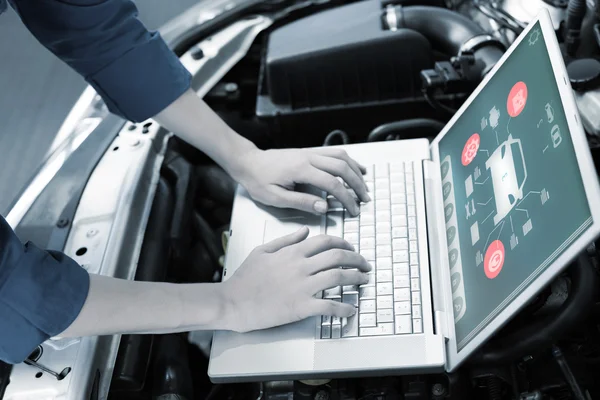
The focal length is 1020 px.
**Question:** What's the grasp width for the shirt cuff @ x=142, y=80 (m)? Just the number.
**Answer:** 0.12

**Question:** Find the real distance, not the image one, between the laptop screen @ x=508, y=187 and the black rubber hose @ x=549, y=323. Use m. Just the number.
**Answer:** 0.18

**Question:** Quick one: depth of the laptop keyboard (m)? Just the number.
**Answer:** 1.37

**Question:** Measure longest side of the laptop keyboard. Use m. Just the number.
**Answer:** 0.23

